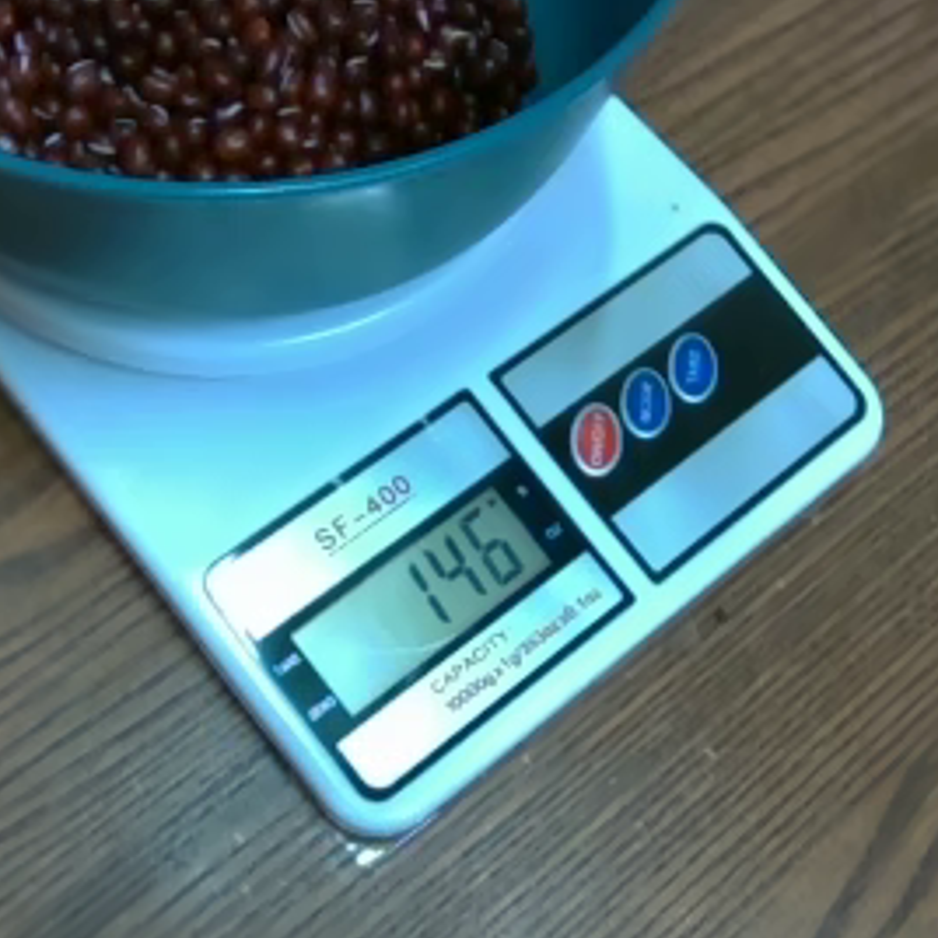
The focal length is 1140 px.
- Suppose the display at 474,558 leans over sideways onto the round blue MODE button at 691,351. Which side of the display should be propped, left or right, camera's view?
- Right.
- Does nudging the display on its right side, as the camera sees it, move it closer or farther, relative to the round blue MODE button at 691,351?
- Farther.
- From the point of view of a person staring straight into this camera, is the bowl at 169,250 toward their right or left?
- Right.
